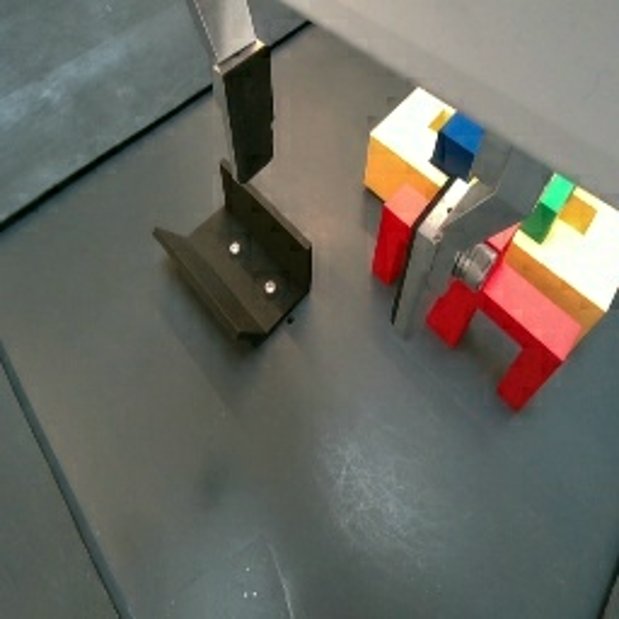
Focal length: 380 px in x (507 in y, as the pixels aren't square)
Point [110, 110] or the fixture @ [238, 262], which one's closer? The fixture @ [238, 262].
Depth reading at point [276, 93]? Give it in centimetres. Approximately 49.1 centimetres.
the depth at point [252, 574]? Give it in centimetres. Approximately 25.7 centimetres.
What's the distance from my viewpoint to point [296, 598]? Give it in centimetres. Approximately 25.2 centimetres.
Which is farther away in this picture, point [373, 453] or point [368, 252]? Point [368, 252].
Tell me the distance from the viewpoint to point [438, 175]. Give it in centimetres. Approximately 34.7 centimetres.
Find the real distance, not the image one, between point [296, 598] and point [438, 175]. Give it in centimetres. Approximately 28.8 centimetres.
